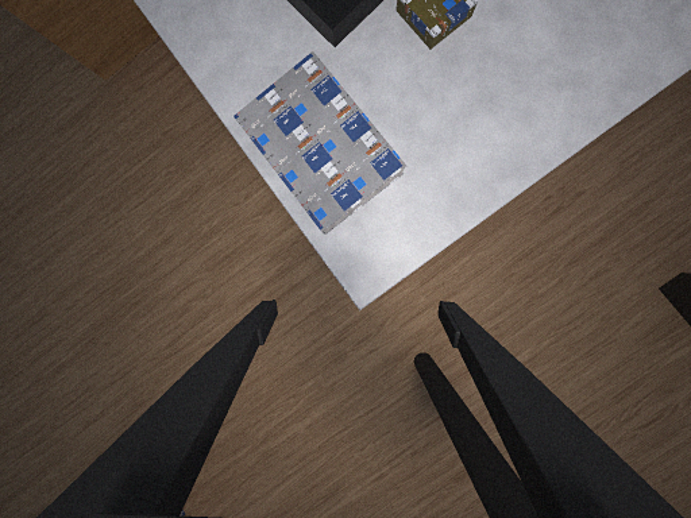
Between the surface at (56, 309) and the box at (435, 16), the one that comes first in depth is the box at (435, 16).
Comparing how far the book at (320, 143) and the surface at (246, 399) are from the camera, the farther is the surface at (246, 399).
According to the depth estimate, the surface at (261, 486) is one hundred thirty-two centimetres from the camera.
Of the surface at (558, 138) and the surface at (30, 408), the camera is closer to the surface at (558, 138).
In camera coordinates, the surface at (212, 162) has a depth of one hundred forty-one centimetres.
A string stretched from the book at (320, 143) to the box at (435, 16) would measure twenty-six centimetres.
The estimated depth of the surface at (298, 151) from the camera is forty centimetres.
